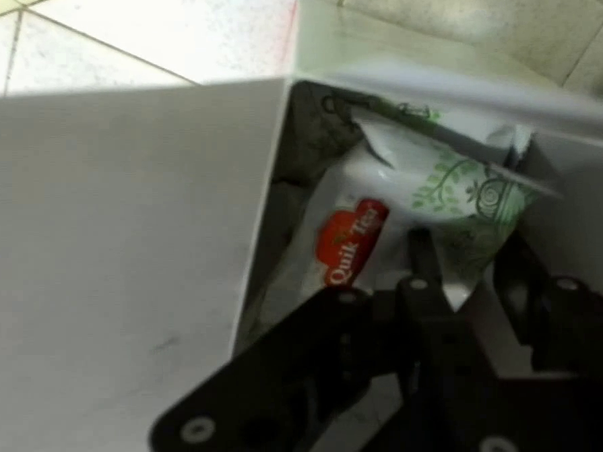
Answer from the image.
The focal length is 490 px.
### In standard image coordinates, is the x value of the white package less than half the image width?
No

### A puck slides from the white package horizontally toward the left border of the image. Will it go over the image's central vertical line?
Yes

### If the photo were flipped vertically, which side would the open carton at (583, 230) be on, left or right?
Right

